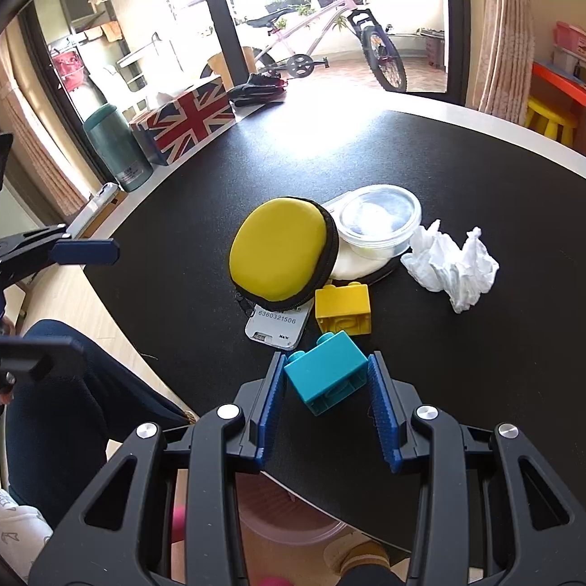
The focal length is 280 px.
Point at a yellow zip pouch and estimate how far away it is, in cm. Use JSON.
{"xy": [284, 251], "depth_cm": 16.5}
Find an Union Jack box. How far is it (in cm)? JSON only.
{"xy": [168, 131], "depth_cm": 33.6}
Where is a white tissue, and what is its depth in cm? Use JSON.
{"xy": [437, 263], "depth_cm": 15.3}
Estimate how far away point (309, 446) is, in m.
0.15
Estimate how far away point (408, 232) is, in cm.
16.4
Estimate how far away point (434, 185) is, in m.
0.24
